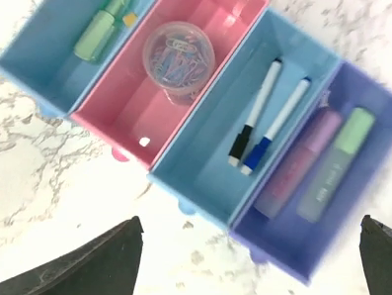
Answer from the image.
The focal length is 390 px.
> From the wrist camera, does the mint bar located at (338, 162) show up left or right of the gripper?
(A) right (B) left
(A)
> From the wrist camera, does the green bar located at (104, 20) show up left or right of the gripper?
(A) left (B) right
(A)
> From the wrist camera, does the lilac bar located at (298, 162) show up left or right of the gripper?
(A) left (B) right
(B)
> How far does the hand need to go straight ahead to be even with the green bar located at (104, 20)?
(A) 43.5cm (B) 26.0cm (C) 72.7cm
(B)
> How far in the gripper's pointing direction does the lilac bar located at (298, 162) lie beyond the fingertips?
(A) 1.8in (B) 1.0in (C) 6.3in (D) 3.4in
(C)
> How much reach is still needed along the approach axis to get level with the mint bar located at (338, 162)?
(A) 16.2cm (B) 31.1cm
(A)
